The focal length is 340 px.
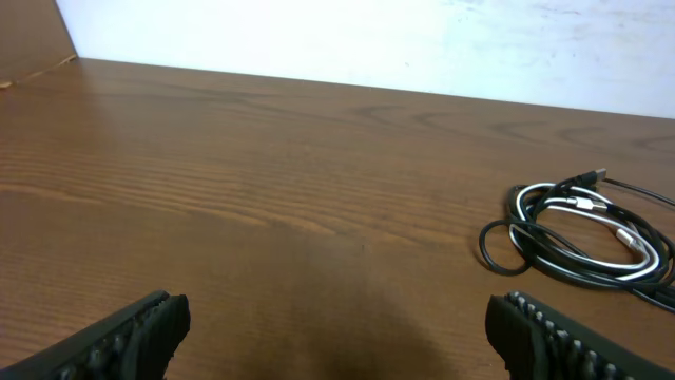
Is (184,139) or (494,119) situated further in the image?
(494,119)

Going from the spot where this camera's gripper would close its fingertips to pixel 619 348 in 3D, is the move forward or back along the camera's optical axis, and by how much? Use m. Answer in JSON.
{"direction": "back", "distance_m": 0.031}

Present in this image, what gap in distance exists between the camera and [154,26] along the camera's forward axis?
555mm

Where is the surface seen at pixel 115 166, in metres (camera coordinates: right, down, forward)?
(-0.241, -0.026, 0.365)

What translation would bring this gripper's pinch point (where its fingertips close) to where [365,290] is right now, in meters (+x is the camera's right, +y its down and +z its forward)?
(0.020, 0.043, 0.167)

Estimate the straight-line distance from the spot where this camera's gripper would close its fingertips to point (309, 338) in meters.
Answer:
0.15

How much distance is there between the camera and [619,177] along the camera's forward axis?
0.41 meters

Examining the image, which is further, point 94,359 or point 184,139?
point 184,139

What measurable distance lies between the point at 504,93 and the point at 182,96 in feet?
1.66

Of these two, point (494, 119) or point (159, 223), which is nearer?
point (159, 223)

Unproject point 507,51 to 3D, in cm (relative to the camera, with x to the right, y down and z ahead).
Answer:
(25.6, -21.3, 51.9)

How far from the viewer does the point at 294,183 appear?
0.36 m

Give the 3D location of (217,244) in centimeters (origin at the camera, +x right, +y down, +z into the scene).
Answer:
(-10.3, 4.5, 28.9)

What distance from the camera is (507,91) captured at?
556 millimetres

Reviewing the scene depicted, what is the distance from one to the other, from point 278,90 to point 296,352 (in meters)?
0.42

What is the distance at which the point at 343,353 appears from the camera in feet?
0.73

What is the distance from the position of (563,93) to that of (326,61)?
1.272ft

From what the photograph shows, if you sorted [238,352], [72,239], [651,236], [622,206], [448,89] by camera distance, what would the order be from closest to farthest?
1. [238,352]
2. [72,239]
3. [651,236]
4. [622,206]
5. [448,89]

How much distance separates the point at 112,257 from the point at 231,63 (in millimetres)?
407

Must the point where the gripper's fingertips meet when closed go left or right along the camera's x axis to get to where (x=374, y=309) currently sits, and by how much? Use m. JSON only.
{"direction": "right", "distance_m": 0.026}

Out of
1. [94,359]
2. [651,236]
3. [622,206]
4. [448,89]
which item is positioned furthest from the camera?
[448,89]

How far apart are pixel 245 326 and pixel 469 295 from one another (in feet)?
0.55

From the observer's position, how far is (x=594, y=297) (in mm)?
270

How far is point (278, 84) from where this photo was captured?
1.835ft

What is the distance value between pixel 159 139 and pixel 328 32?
0.30 m

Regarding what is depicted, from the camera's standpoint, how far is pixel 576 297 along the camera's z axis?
0.27m

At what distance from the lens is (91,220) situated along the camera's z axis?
0.987ft
